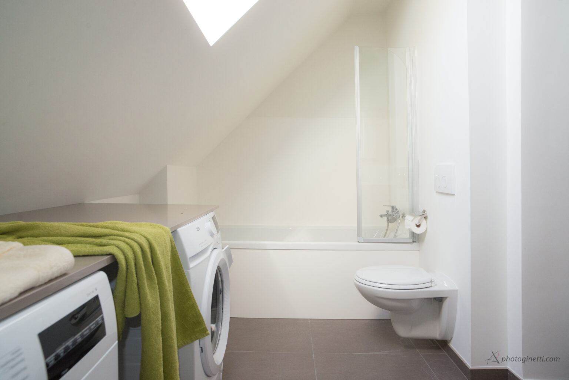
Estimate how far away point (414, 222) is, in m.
2.342
